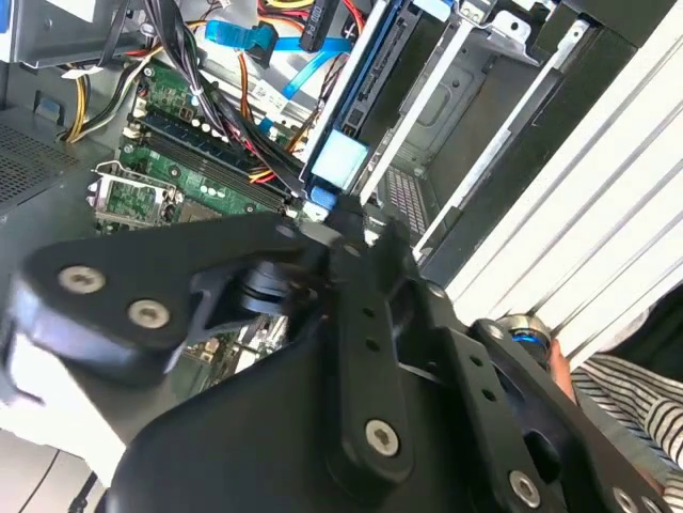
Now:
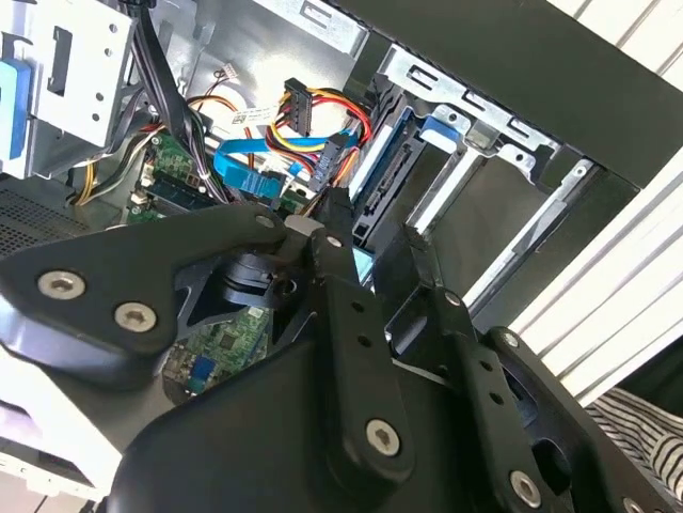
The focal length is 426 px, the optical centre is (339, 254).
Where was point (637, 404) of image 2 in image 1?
[631, 371]
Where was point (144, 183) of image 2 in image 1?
[136, 114]
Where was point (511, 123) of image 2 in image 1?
out of view
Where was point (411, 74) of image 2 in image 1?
out of view
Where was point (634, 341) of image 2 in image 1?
[632, 289]
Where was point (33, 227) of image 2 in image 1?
[22, 155]
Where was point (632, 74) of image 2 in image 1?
out of view
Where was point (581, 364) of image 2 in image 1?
[578, 315]
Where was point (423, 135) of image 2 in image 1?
[418, 3]
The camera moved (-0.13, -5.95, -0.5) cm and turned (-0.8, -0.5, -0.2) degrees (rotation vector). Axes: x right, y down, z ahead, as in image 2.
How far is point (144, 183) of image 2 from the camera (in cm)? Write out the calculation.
Same point in image 1: (136, 114)
Lens distortion: small
Corrected for the turn = (136, 114) rotated by (0.8, 0.5, 0.2) degrees = (140, 107)
Disparity in y = 107 - 183 = -76 px
Pixels from centre = 107 - 254 = -147 px
Depth = (focal length · move down - pixels from centre · move ahead) / disparity = (426 · (-5.95) - (-147) · (-0.5)) / (-76) = (-2534.7 - 73.5) / (-76) = -2608.2 / (-76) = 34.3 cm
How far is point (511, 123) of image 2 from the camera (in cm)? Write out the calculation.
Same point in image 1: out of view, so can't triangulate
Depth ≈ 17.1 cm
